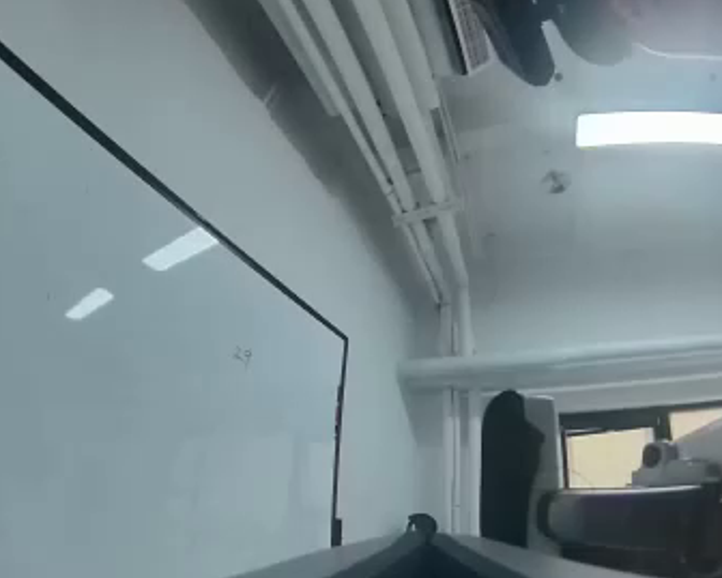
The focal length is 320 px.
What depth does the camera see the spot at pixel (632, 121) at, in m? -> The spot at pixel (632, 121) sits about 1.28 meters away.
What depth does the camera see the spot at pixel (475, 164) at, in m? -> The spot at pixel (475, 164) sits about 2.35 meters away.
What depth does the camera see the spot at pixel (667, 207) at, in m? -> The spot at pixel (667, 207) sits about 2.09 meters away.
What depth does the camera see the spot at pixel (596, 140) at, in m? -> The spot at pixel (596, 140) sits about 1.42 meters away.
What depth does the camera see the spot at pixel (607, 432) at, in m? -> The spot at pixel (607, 432) sits about 2.00 meters away.
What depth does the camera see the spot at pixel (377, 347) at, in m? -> The spot at pixel (377, 347) sits about 2.04 meters away.
